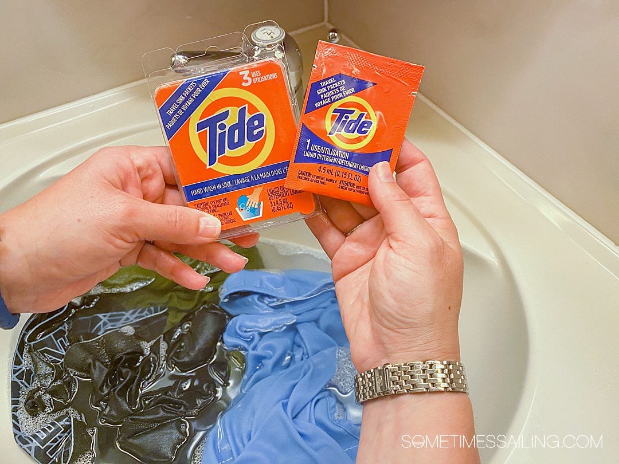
the silver wristwatch depth: 0.36 m
the surface at 119,310 depth value: 0.52 m
the clear plastic packaging range from camera: 0.41 m
the surface at 194,183 distance to camera: 0.41 m
depth reading for the surface at 278,364: 0.48 m
the surface at 492,335 range from camera: 0.45 m
